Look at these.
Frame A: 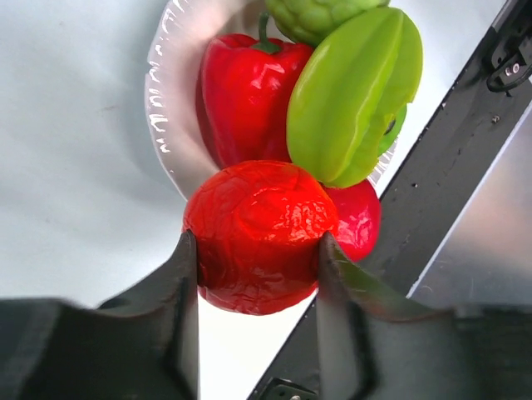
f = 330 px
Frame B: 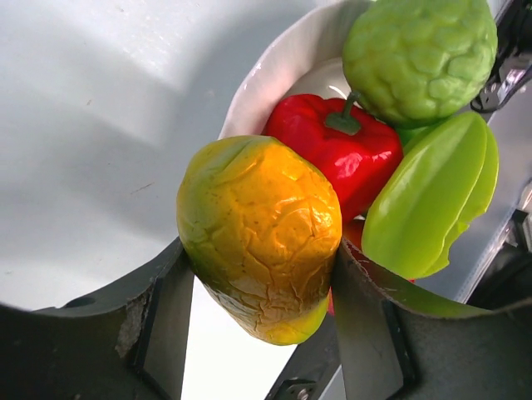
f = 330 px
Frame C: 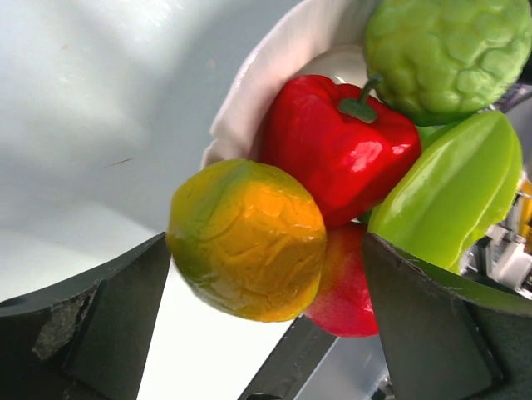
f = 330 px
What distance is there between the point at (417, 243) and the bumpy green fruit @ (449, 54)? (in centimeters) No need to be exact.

They're about 8 cm apart.

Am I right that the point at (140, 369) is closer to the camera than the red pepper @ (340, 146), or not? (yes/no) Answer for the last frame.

Yes

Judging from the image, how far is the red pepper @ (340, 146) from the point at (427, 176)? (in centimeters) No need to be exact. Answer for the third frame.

roughly 4 cm

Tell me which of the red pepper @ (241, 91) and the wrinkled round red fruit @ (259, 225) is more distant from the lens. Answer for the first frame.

The red pepper is further.

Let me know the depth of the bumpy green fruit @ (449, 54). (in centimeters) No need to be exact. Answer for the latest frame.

14 cm from the camera.

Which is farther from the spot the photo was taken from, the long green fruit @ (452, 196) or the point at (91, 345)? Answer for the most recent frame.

It's the long green fruit @ (452, 196).

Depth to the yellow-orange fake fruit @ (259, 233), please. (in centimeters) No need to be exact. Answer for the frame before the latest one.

About 10 cm from the camera.

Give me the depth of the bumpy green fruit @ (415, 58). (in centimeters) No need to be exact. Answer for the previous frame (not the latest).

Approximately 15 cm.

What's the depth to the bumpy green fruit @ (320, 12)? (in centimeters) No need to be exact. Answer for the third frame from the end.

I'd say 17 cm.

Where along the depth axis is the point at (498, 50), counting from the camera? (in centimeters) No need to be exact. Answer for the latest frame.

It's 14 cm away.

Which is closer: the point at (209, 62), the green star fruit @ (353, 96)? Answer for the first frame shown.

The nearer one is the green star fruit @ (353, 96).

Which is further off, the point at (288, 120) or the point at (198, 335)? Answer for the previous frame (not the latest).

That would be the point at (198, 335).

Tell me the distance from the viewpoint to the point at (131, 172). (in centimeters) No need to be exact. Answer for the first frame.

I'd estimate 24 cm.

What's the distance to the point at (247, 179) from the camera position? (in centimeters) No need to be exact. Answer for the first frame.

Close to 13 cm.

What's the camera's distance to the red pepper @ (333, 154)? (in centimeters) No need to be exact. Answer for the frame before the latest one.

That's 16 cm.

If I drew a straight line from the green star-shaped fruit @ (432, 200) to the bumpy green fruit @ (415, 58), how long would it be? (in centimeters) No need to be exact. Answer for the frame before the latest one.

They're about 7 cm apart.

